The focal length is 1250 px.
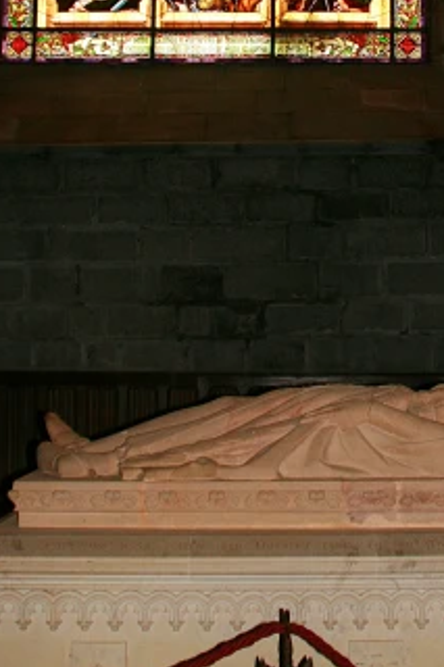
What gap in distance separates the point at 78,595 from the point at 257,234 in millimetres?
3442

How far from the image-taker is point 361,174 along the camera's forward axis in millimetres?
6239

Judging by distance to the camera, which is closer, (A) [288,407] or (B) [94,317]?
(A) [288,407]

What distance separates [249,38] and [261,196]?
1103 millimetres

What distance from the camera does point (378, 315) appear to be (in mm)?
6284

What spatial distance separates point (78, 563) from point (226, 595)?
0.35m

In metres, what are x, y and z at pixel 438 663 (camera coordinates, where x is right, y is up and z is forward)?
(0.52, -0.78, 3.02)

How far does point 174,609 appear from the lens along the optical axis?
3.07 metres

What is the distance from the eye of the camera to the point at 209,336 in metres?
6.36

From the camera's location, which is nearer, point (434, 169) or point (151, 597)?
point (151, 597)

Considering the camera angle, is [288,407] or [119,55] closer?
[288,407]

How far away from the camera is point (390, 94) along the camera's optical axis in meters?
6.63

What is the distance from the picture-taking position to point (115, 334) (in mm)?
6424

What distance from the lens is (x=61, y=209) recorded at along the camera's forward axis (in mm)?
6404

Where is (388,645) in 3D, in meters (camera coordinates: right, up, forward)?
(0.40, -0.73, 3.04)

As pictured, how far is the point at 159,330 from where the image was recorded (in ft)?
21.0

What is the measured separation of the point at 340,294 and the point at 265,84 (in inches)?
50.7

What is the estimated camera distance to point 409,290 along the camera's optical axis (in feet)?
20.6

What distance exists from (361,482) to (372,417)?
163 mm

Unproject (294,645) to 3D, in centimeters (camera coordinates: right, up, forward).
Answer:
(18, -75, 315)

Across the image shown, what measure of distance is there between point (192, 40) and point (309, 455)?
4.16m
